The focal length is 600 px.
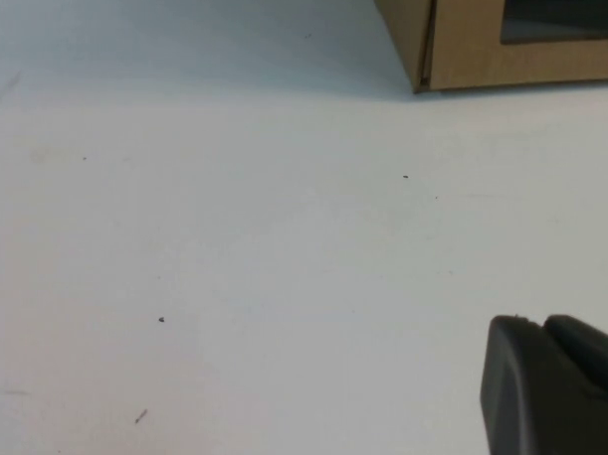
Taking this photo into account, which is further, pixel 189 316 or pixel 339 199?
pixel 339 199

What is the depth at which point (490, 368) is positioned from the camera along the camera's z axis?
0.115m

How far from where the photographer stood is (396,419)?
24.1 cm

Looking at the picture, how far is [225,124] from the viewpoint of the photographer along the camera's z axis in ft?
1.352

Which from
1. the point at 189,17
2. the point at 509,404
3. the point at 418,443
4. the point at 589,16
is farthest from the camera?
the point at 189,17

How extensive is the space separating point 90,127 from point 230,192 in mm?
126

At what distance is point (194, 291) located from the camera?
295mm

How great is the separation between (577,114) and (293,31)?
0.243m

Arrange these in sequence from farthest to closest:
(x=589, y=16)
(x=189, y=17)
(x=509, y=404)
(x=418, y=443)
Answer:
(x=189, y=17) → (x=589, y=16) → (x=418, y=443) → (x=509, y=404)

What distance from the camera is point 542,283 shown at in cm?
29.6

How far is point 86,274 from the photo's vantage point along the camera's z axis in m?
0.306

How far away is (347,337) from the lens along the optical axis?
27.2cm

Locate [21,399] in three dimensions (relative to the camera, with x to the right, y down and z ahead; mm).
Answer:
(-117, 72, 251)

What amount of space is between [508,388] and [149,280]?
0.758 feet

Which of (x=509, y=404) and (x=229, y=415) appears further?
(x=229, y=415)

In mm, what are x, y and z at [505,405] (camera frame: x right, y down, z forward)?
(34, 30, 102)

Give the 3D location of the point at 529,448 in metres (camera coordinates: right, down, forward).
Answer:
(0.027, 0.027, 0.074)

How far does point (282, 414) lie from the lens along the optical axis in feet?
0.799

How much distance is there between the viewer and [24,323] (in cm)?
28.2

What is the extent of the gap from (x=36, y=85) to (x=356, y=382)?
348mm

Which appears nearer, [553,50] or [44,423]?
[44,423]

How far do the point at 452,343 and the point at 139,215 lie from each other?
0.184m

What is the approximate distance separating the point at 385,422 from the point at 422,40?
26.7 cm
